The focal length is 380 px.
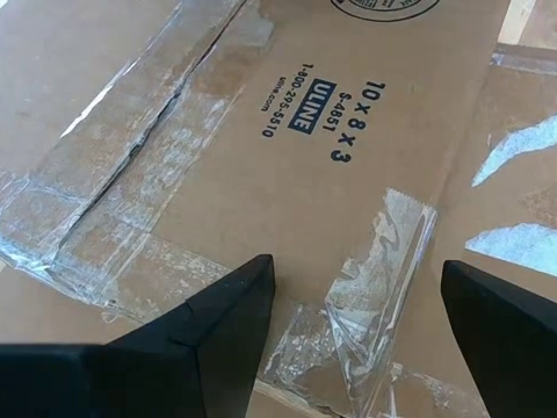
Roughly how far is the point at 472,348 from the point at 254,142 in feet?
0.307

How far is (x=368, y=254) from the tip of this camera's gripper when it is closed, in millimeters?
10

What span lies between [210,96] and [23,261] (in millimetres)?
84

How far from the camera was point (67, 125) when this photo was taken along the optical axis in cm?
15.0

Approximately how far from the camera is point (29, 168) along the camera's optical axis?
145 mm

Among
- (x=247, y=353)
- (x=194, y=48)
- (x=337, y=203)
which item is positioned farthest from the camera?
(x=194, y=48)

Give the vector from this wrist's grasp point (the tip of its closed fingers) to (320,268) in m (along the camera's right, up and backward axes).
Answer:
(-0.008, 0.002, -0.004)

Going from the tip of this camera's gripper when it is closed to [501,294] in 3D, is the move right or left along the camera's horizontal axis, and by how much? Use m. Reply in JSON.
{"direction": "right", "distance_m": 0.027}

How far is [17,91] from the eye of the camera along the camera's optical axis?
0.164 metres

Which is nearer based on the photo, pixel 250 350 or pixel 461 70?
pixel 250 350

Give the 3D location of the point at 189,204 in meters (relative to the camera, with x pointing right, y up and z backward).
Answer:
(-0.029, 0.001, -0.128)

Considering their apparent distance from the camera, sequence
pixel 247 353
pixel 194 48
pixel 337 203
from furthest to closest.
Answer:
pixel 194 48 > pixel 337 203 > pixel 247 353

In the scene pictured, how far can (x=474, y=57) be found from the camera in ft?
0.444

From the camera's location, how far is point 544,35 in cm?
23.3

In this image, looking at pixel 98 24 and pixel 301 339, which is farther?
pixel 98 24

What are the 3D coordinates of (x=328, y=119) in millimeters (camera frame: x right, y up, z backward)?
(18, 32, -134)

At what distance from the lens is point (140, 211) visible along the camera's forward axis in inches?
5.09

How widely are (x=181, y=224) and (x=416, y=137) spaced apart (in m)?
0.084

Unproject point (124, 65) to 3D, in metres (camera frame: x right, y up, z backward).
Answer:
(-0.062, 0.058, -0.160)

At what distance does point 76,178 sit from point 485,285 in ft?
0.440

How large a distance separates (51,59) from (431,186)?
0.164 metres

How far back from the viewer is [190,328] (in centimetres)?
6.7

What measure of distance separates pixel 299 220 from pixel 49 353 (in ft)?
0.287

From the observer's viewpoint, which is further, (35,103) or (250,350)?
(35,103)

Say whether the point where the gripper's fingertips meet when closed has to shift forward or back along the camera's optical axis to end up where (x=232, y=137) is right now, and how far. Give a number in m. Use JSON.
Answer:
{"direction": "forward", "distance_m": 0.029}

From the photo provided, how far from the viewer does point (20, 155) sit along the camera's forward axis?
14.9cm

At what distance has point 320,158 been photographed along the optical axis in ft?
0.420
